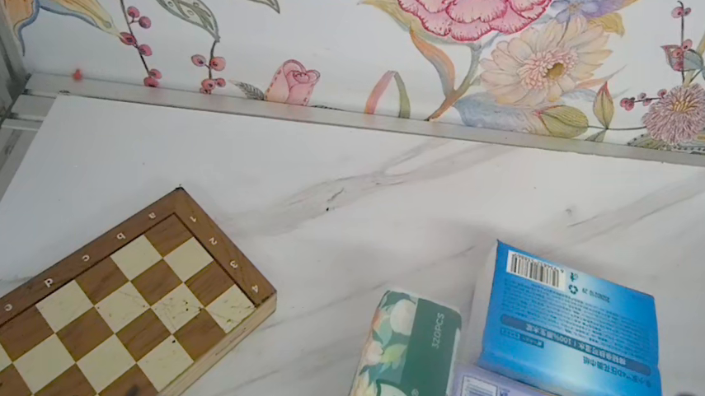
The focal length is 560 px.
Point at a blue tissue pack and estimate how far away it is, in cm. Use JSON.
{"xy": [572, 328], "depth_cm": 40.0}
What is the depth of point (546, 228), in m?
0.544
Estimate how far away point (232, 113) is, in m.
0.571
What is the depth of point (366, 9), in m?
0.536
